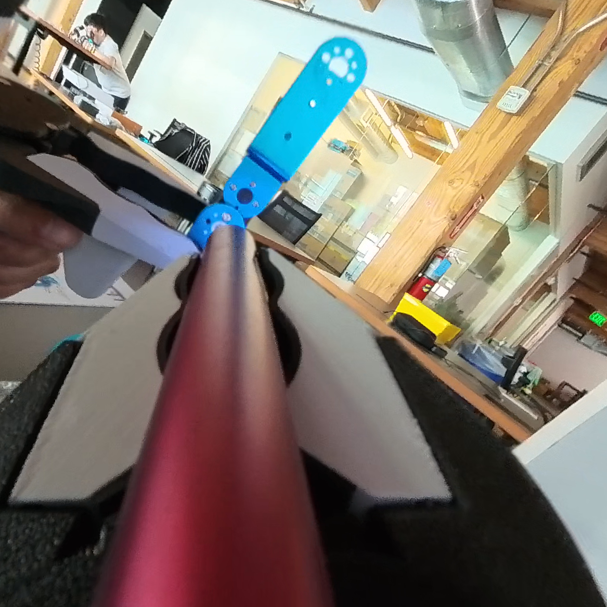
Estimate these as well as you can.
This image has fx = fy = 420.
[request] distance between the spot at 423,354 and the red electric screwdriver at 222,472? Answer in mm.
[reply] 1352 mm
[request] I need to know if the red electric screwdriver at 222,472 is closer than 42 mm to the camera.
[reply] No
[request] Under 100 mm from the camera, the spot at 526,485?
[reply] Yes
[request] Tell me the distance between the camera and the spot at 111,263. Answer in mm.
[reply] 195 mm
